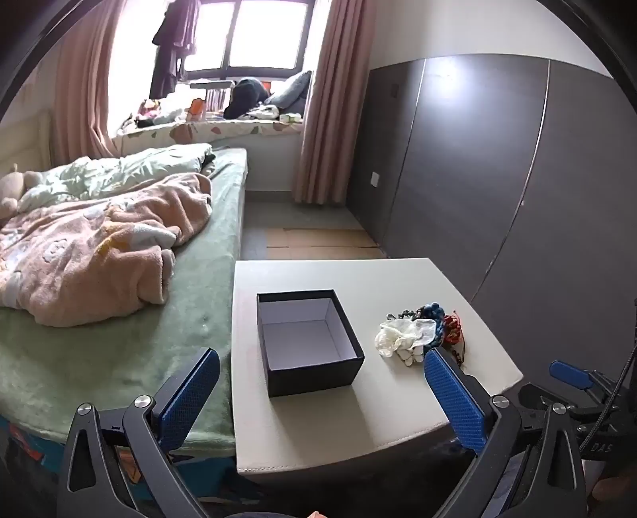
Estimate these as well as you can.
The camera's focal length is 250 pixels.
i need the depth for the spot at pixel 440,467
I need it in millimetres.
500 millimetres
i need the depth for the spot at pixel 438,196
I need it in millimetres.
953 millimetres
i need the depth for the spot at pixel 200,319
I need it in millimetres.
326 millimetres
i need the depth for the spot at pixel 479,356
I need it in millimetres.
330 millimetres
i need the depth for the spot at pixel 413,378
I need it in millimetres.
297 millimetres
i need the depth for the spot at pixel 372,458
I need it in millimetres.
231 millimetres
